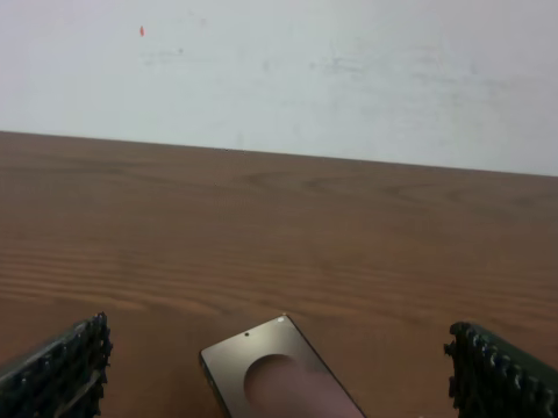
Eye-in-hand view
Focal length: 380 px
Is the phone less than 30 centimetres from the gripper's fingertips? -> yes
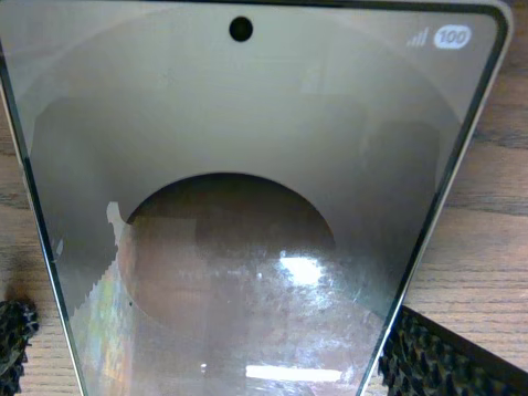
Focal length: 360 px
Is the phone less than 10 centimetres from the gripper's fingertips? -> yes
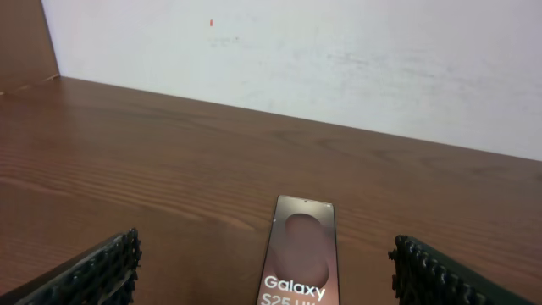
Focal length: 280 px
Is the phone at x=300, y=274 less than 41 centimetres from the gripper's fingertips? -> yes
